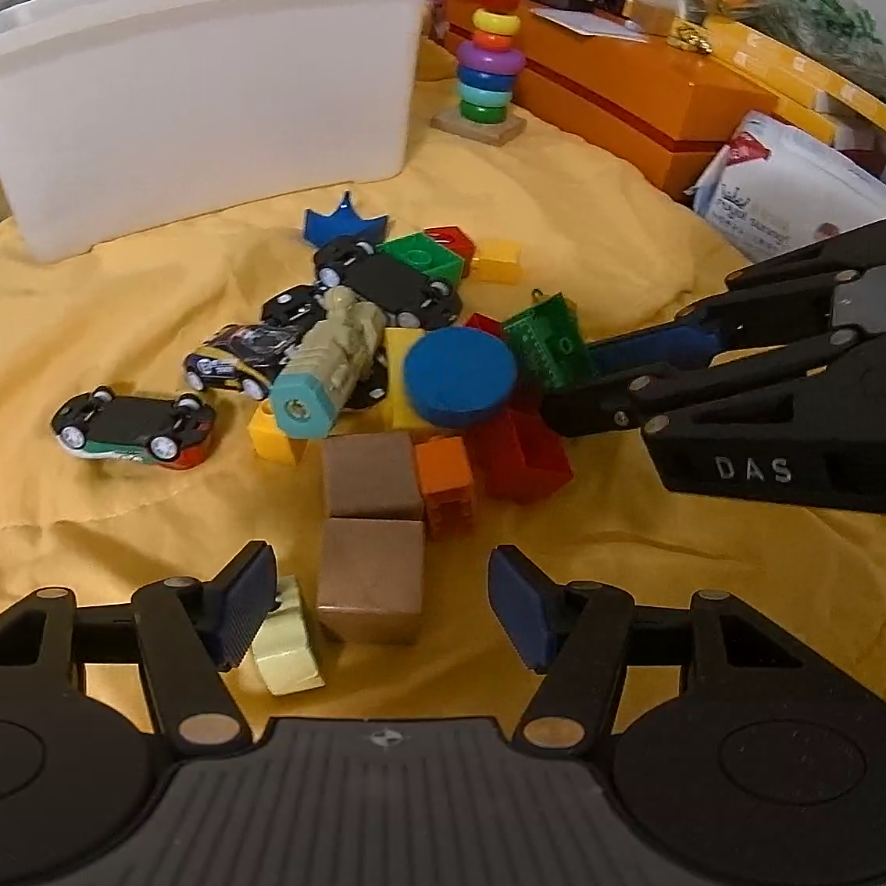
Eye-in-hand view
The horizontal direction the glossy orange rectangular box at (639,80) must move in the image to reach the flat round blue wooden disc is left.
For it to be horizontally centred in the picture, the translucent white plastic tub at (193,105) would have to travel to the right.
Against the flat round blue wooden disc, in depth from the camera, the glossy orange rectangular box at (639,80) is farther.
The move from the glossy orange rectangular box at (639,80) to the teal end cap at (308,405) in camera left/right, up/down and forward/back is 0.209 m left, 0.243 m down and 0.154 m back.
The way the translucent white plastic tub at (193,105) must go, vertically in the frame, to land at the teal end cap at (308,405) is down.
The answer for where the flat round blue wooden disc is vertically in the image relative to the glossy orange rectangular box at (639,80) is down.
